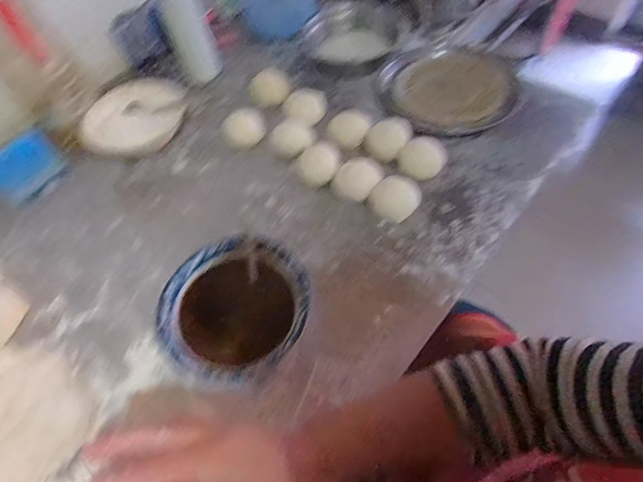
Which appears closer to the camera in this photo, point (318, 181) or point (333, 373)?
point (333, 373)

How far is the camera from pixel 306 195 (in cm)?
57.8

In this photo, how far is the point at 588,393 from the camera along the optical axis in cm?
28.0

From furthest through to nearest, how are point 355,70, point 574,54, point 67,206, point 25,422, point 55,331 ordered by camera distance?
point 574,54, point 355,70, point 67,206, point 55,331, point 25,422

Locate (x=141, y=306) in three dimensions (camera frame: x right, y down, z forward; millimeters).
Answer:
(-240, 87, 532)

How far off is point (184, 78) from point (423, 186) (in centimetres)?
51.2

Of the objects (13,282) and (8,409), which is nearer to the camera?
(8,409)

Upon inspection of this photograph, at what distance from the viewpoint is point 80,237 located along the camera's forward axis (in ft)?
1.910

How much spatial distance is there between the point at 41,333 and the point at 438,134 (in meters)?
0.620

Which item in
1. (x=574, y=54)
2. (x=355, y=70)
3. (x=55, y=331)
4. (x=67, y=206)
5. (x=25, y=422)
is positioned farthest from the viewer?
(x=574, y=54)

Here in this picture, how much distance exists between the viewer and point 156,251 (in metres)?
0.572

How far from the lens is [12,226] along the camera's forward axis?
0.613 meters

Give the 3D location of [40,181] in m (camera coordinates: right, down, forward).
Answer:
(-0.457, -0.097, 0.648)

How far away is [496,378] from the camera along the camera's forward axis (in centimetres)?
31.6

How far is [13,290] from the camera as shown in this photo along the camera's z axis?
1.764 ft

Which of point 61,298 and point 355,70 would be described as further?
point 355,70

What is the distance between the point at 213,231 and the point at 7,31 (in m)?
0.423

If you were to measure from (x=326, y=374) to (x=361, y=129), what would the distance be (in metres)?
0.384

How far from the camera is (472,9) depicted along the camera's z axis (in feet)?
3.682

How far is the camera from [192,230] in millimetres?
588

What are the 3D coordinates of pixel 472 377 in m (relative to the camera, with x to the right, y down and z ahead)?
(0.121, 0.110, 0.320)

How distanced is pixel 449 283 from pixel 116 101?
622mm

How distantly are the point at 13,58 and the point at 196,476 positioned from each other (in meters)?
0.694
